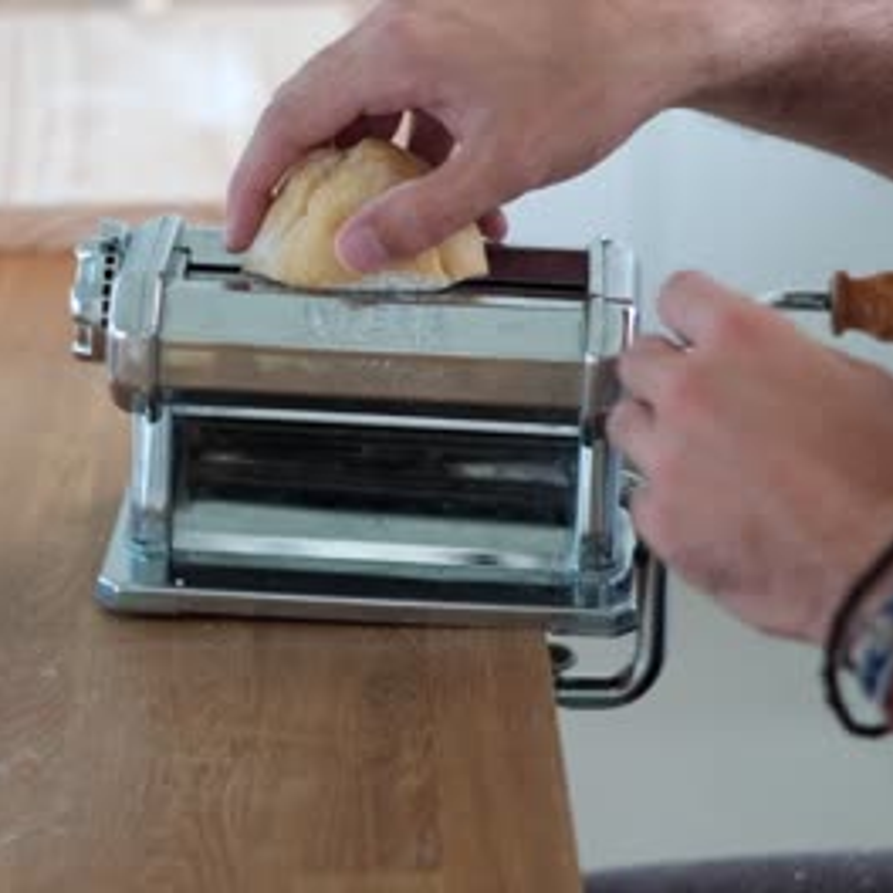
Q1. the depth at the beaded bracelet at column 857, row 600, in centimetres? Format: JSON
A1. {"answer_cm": 128.7}

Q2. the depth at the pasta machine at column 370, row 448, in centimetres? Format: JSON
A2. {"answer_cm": 147.8}

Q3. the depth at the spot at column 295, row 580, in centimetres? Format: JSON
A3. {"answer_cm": 146.5}

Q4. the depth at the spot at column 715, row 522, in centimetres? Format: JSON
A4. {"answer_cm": 132.3}

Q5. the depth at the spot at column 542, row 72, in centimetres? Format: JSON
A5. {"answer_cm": 149.1}

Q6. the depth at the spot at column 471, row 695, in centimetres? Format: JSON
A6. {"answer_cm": 142.7}

